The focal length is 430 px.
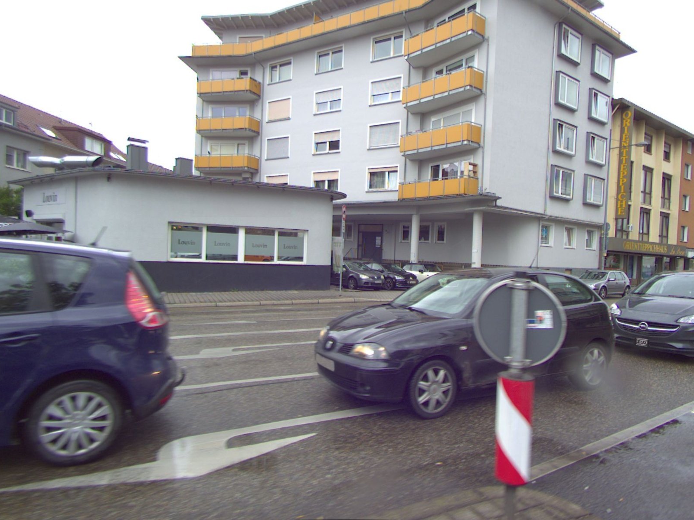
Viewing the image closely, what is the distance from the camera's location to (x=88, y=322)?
3.14m

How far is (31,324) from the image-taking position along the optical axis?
300cm

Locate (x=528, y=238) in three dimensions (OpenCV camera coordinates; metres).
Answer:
(10.95, -1.26, 25.79)

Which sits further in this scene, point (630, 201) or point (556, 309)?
point (630, 201)

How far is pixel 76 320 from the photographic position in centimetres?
309

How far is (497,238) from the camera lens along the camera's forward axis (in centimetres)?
2660

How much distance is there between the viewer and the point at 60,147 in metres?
35.8

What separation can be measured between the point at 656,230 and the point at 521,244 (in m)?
20.1

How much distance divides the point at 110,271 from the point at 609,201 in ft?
115

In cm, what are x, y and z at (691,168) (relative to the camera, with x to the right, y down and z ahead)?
(3280, -838, 4060)

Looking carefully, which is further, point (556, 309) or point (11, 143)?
point (11, 143)

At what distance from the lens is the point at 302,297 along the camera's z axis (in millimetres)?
15757

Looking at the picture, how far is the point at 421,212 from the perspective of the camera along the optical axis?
2884cm

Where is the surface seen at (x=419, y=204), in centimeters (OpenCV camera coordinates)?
(456, -334, 2676)

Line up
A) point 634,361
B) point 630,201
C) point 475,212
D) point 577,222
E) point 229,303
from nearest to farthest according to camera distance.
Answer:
point 634,361 → point 229,303 → point 475,212 → point 577,222 → point 630,201

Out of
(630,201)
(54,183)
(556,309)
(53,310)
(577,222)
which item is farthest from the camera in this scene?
(630,201)

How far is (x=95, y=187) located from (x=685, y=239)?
48260 millimetres

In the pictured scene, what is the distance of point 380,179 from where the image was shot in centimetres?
2867

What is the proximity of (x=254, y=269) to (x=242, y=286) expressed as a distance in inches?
31.4

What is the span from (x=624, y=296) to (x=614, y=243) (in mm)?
27006

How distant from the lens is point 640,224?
36.0 metres

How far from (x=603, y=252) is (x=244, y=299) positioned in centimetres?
2798

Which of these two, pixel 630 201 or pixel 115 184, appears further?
pixel 630 201
